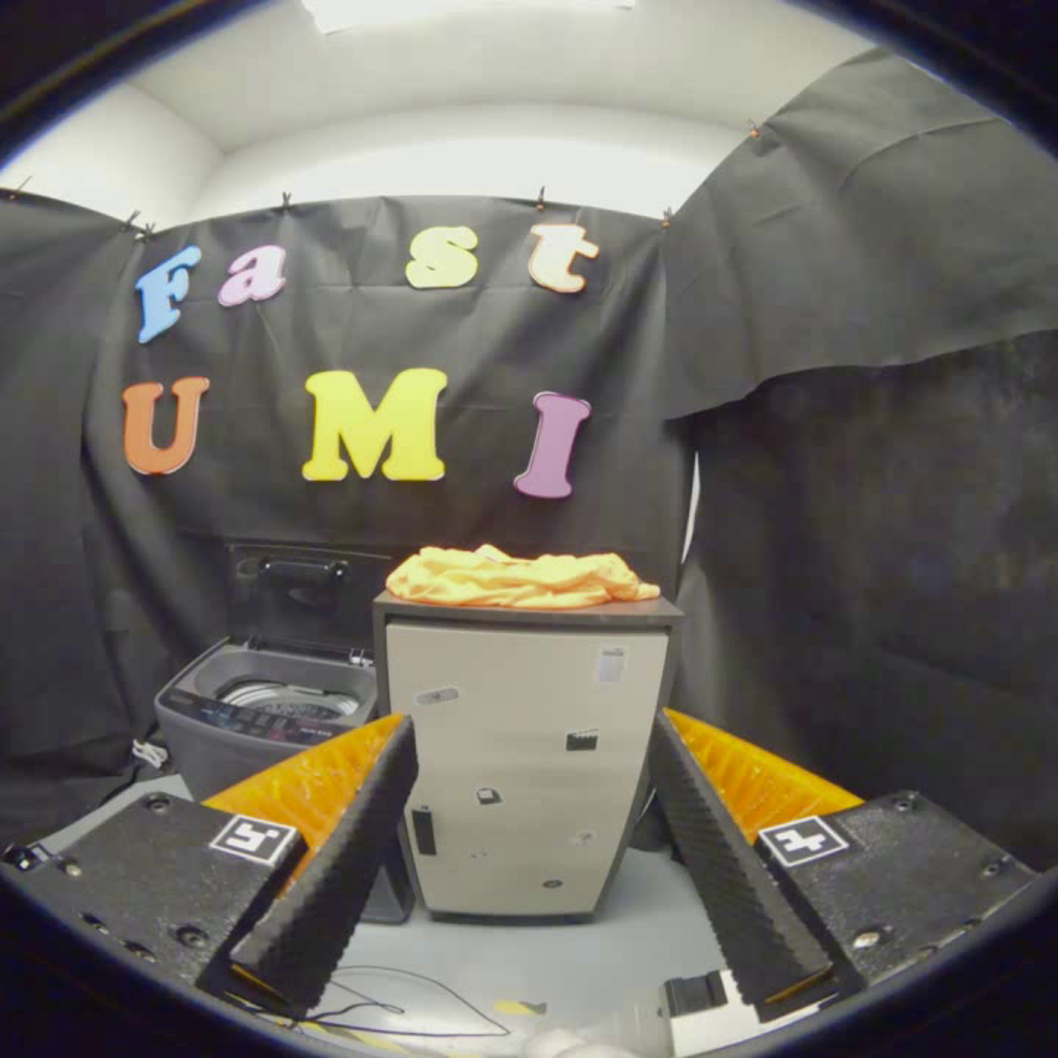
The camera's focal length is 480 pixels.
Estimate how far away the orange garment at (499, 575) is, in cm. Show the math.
Actual span ≈ 33.9 cm
Opposite edges: (393, 571), (644, 582)
Span in pixels = √((644 − 393)² + (582 − 571)²) = 251 px
Depth = focal length × actual span / span in pixels = 480 × 33.9 / 251 = 64.8 cm
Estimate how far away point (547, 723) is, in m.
0.59
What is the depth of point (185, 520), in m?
1.02
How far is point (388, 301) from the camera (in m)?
1.03
